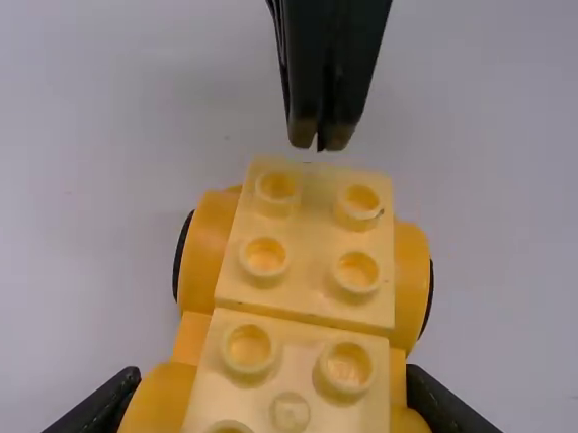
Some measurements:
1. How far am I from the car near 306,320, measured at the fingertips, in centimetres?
Around 3.3 centimetres, I'd say.
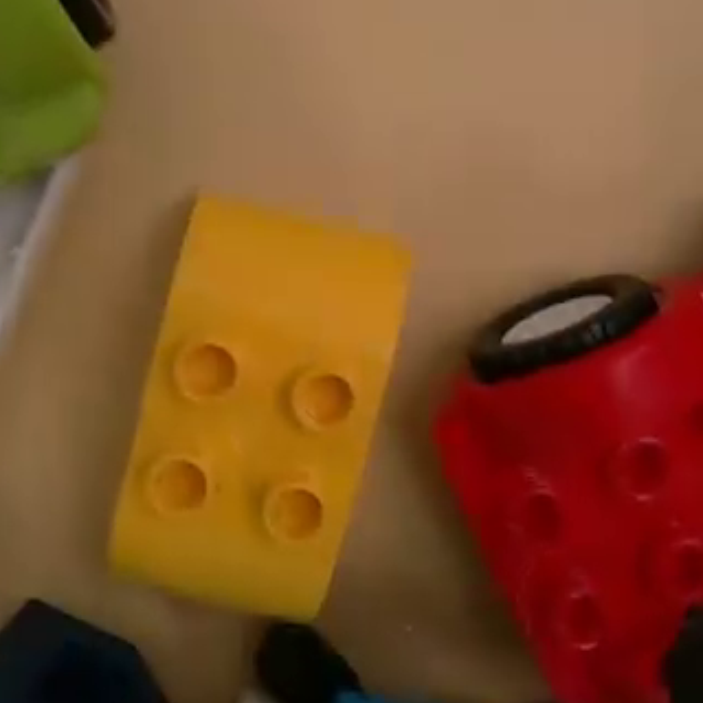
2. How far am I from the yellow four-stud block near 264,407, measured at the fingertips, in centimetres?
Around 3.5 centimetres, I'd say.
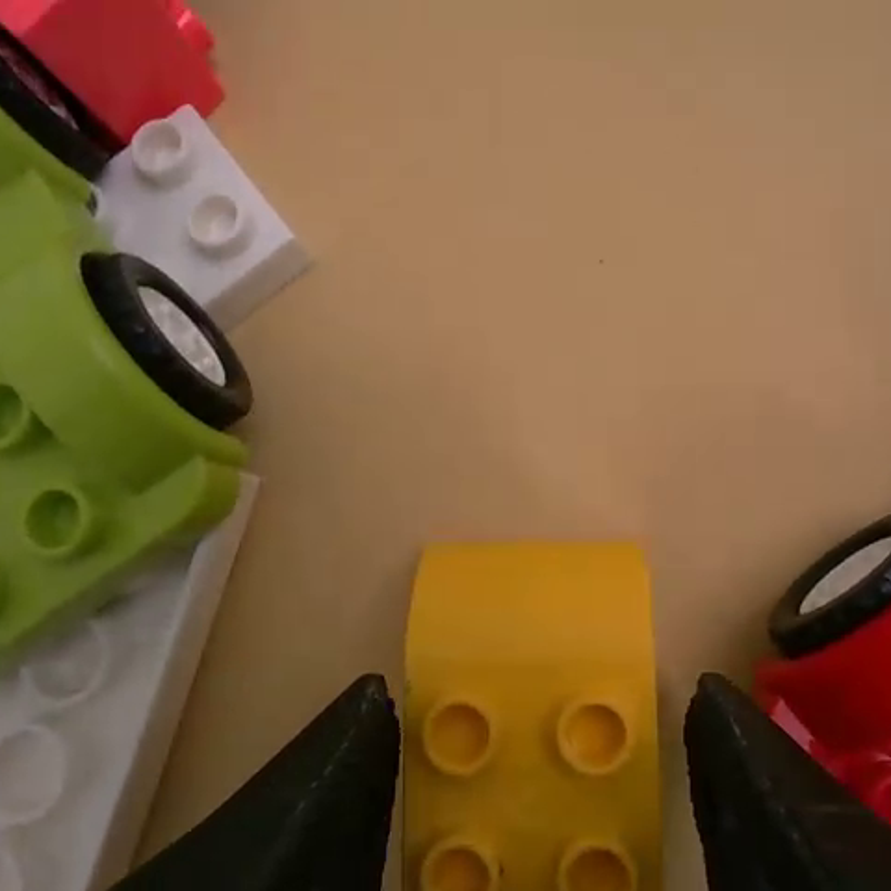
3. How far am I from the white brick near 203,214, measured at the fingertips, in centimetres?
Around 9.1 centimetres, I'd say.
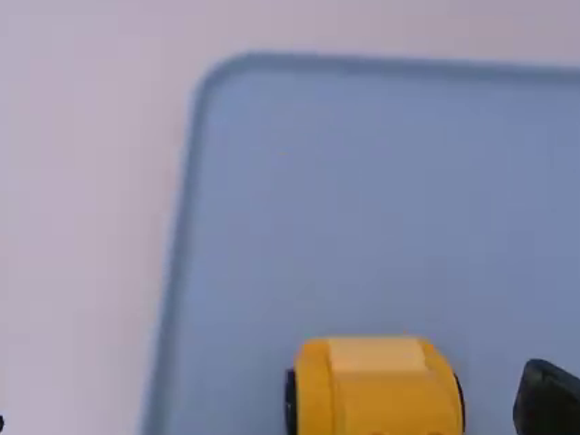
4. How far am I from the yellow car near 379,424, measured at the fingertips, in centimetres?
Around 7.7 centimetres, I'd say.
